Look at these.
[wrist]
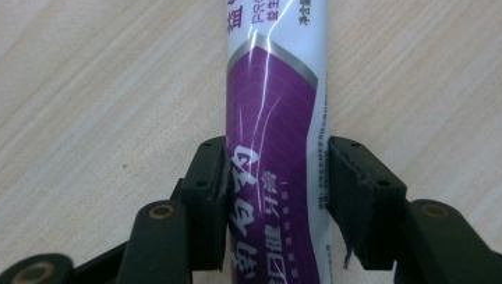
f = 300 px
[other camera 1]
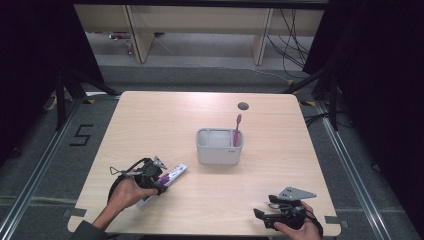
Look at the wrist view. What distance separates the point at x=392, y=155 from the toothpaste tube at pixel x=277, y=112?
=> 6 cm
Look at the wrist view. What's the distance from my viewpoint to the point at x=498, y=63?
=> 11 cm
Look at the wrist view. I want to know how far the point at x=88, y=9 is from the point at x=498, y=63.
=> 16 cm
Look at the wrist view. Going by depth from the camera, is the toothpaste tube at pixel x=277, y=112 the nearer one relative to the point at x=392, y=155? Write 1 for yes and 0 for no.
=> 1
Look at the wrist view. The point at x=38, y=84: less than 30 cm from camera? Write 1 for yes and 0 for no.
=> 1
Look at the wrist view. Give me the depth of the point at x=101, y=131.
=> 12 cm
